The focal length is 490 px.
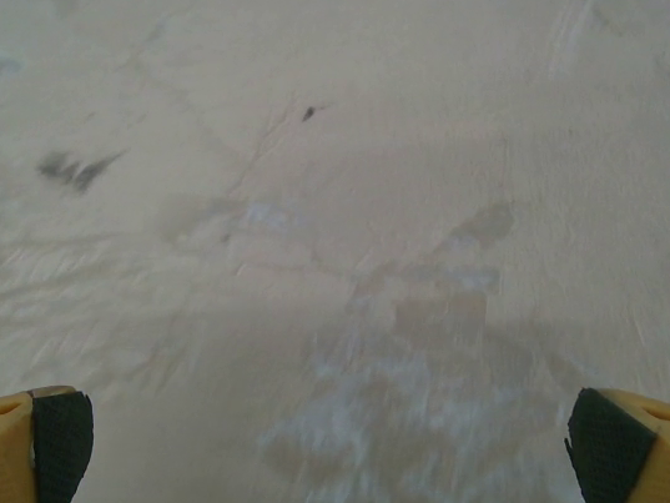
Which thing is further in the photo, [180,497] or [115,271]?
[115,271]

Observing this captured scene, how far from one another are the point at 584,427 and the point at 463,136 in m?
0.133

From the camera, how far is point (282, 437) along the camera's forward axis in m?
0.138

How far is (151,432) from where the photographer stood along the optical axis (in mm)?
139

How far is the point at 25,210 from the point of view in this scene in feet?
0.602

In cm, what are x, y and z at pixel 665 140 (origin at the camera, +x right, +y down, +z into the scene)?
(13.1, -4.4, 19.4)

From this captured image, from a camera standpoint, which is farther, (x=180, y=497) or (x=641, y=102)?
(x=641, y=102)

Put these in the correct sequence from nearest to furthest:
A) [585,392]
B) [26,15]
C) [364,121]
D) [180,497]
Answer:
[585,392] → [180,497] → [364,121] → [26,15]

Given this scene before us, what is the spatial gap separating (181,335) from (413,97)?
0.136 metres

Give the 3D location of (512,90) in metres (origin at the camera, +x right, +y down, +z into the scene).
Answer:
(0.077, -0.070, 0.212)

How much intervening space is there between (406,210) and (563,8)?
15.5cm

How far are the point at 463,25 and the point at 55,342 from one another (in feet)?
0.733

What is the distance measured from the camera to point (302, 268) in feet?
0.546

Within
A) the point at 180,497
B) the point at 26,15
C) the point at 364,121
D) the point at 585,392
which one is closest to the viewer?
the point at 585,392

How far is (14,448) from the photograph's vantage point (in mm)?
74

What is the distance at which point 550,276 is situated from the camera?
163mm

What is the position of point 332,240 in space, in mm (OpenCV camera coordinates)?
(-1, -4, 172)

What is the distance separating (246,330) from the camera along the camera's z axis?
155 mm

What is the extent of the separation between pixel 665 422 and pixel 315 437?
0.086 meters

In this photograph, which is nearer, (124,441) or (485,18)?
(124,441)

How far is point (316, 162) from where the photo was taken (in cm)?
19.2

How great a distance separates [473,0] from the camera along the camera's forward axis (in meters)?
0.250
